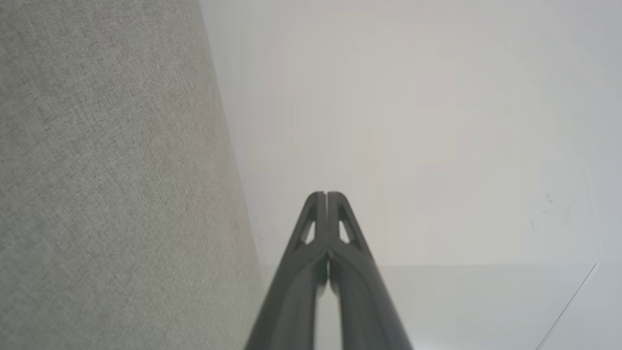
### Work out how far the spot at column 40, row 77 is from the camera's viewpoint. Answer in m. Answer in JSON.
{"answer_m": 0.158}

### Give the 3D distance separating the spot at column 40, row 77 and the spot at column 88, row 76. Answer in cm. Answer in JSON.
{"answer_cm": 3.0}

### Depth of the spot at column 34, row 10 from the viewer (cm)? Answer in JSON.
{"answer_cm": 15.3}

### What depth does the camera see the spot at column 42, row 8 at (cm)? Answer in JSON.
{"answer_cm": 15.7}

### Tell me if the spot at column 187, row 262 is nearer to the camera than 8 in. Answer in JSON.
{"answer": false}

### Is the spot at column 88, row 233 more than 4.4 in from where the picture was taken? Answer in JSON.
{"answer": true}

